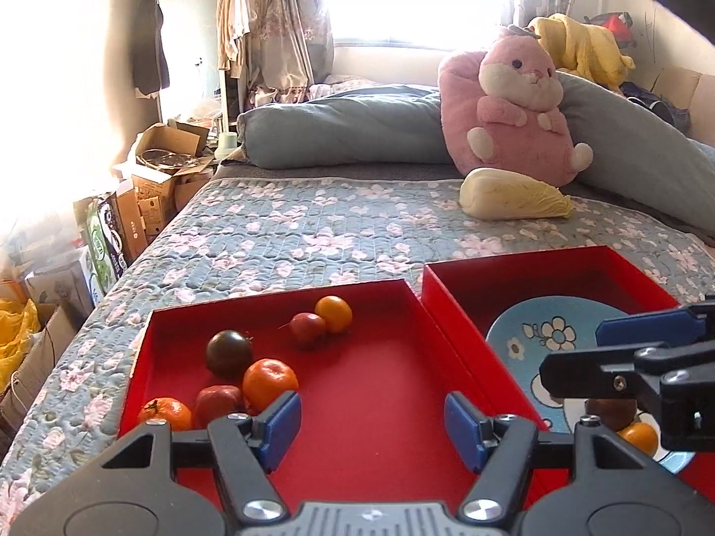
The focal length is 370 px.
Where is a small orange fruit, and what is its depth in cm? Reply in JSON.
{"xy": [330, 308], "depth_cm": 32.0}
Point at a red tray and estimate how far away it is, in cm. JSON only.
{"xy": [372, 439], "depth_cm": 24.1}
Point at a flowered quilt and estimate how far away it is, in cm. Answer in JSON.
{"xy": [247, 237], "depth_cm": 48.1}
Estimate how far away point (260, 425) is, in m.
0.108
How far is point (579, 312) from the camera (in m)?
0.324
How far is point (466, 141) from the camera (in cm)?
65.2
